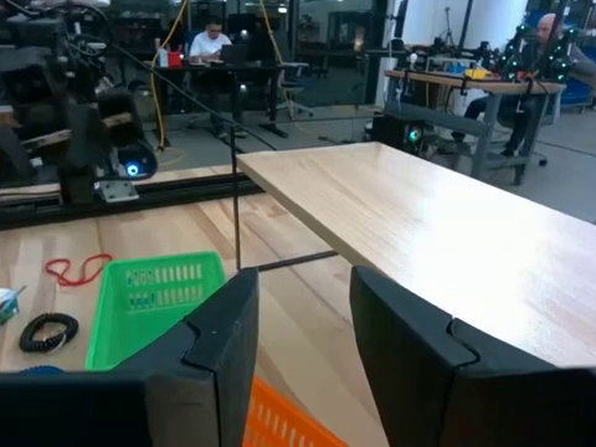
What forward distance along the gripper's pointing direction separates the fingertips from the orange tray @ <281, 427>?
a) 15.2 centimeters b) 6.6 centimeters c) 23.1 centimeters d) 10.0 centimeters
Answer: d
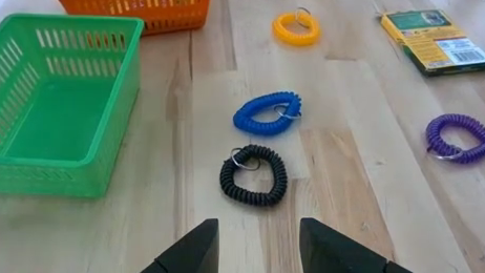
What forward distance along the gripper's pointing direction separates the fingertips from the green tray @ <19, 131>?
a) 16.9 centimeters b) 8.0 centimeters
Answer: a
